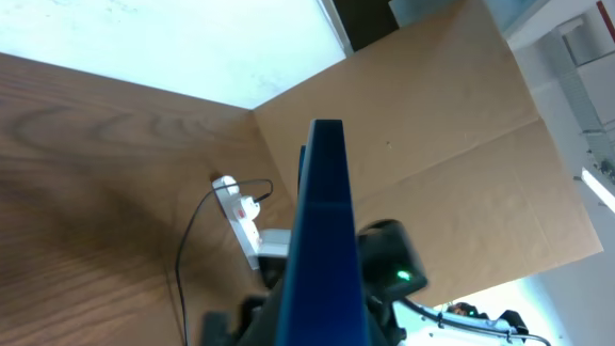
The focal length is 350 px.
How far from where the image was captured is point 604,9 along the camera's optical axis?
246.3 cm

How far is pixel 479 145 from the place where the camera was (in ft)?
3.205

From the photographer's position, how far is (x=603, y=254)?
3.118 meters

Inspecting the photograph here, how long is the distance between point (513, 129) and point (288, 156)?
671 mm

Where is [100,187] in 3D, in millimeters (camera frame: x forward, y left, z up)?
(470, 276, -19)

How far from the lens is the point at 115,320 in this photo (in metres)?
0.406

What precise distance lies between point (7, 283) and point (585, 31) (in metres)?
3.620

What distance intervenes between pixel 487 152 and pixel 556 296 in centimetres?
322.6

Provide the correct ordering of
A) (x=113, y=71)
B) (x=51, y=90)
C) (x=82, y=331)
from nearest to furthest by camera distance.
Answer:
(x=82, y=331) → (x=51, y=90) → (x=113, y=71)

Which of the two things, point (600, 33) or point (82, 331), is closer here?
point (82, 331)

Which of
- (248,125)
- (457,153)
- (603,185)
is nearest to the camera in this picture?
(457,153)

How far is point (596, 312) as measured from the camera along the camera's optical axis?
3172mm

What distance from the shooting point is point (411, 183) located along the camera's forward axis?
1.041 m

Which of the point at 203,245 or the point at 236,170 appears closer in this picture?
the point at 203,245

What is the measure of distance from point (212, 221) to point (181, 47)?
321 mm

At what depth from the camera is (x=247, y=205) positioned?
2.352 feet

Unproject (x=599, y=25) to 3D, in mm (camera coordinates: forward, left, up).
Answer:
(2539, -2228, 1127)

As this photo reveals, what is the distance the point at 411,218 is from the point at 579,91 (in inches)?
107.09

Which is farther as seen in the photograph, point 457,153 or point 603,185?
point 603,185

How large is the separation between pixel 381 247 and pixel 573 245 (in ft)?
3.080

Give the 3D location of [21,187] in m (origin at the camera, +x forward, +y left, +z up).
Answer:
(0.375, 0.304, -0.015)

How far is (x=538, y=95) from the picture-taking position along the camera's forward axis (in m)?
3.094

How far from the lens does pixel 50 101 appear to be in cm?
45.6
